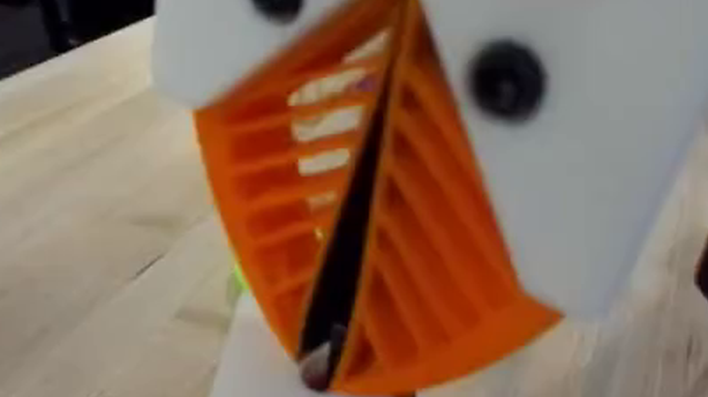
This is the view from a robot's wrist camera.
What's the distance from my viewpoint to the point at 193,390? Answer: 352 mm
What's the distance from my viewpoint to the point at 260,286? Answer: 151 mm
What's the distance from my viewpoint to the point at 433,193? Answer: 118 mm
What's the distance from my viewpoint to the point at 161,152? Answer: 558 mm
